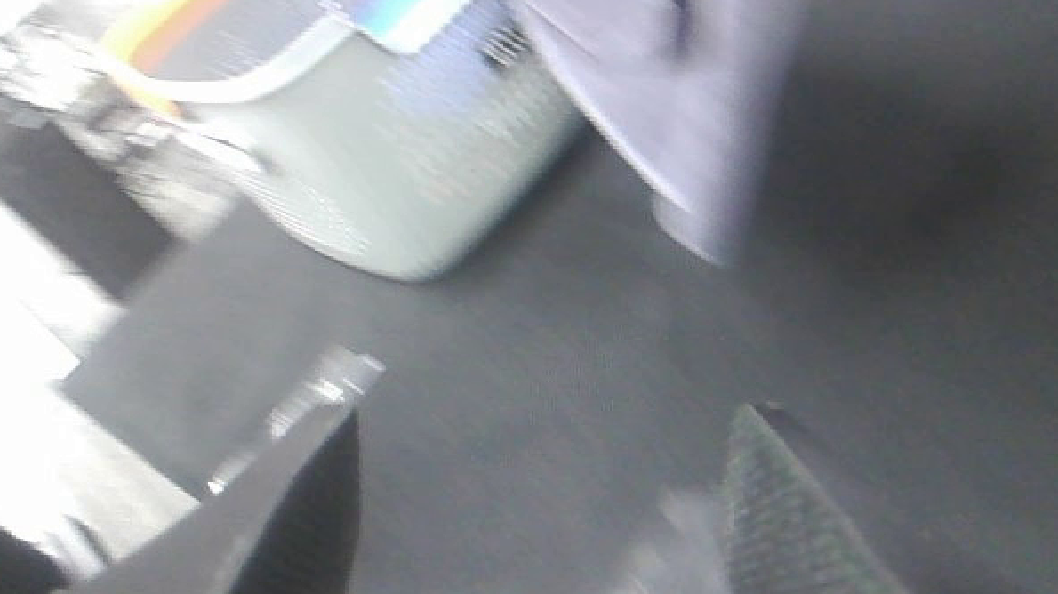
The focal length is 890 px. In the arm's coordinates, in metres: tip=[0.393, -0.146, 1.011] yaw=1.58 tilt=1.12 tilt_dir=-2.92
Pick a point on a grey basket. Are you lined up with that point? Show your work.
Grey basket: pixel (420, 144)
Where the gripper would land, going straight down: below the picture
Gap right in the picture ~ -0.162 m
Gap up in the picture ~ 0.343 m
Picture right, in the arm's axes = (cos(yaw), sin(yaw)) = (cos(1.58), sin(1.58)) = (-0.009, 1.000)
Picture up, in the arm's axes = (-sin(yaw), cos(yaw)) = (-1.000, -0.009)
Move = gap right * picture right + gap up * picture up = -0.162 * (-0.009, 1.000) + 0.343 * (-1.000, -0.009) = (-0.342, -0.165) m
Target = tip + move = (0.393, -0.146) + (-0.342, -0.165) = (0.051, -0.311) m
Distance to move = sqrt((-0.342)**2 + (-0.165)**2) = 0.380 m
Lined up (within 0.02 m)? 0.380 >= 0.02, so no
